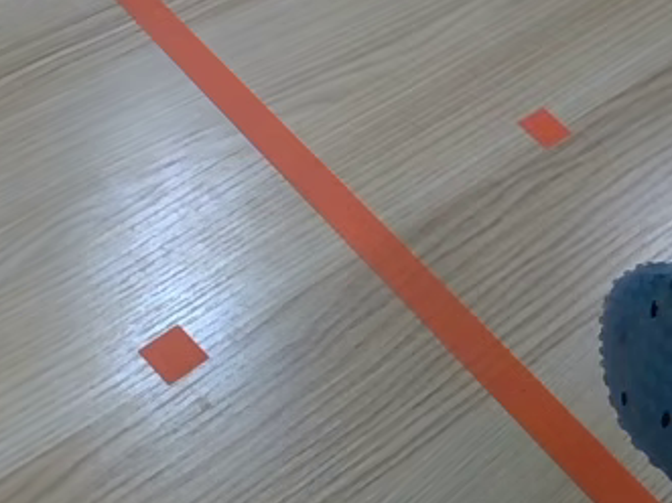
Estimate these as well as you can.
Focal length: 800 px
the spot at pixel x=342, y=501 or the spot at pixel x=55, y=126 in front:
The spot at pixel x=342, y=501.
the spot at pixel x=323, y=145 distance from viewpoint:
0.384 metres.
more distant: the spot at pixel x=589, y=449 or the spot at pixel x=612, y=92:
The spot at pixel x=612, y=92.
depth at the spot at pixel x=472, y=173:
0.386 metres.
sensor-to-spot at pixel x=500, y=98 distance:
0.417 metres.
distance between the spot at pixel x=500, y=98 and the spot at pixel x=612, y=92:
0.060 metres.
